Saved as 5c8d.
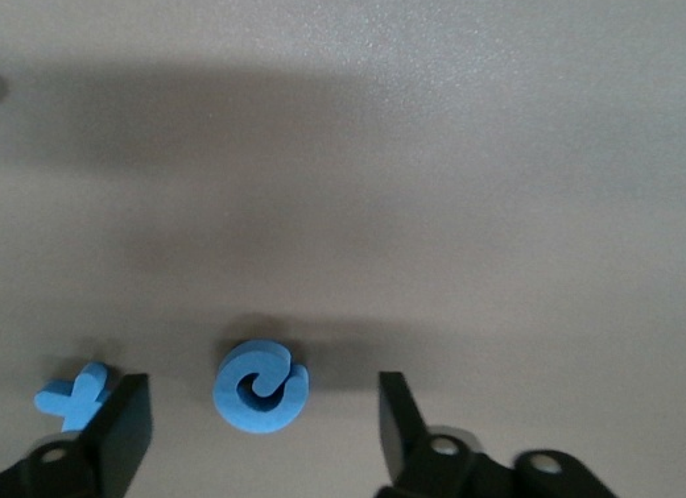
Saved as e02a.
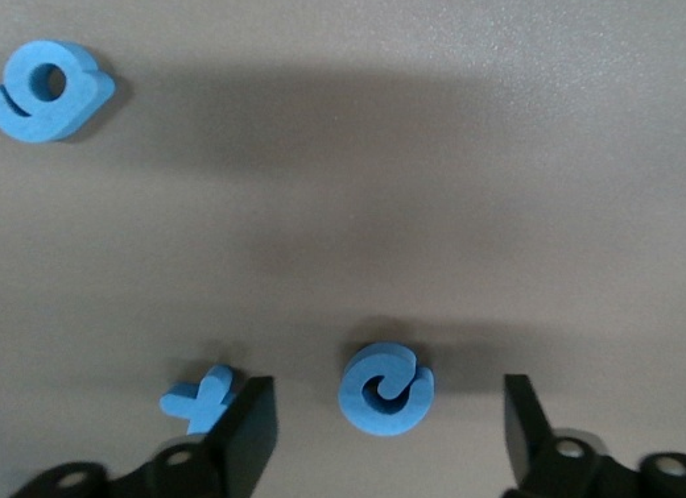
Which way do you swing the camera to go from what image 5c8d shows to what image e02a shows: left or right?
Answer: Left
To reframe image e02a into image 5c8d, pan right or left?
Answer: Right
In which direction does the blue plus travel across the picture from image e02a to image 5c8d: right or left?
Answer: Left
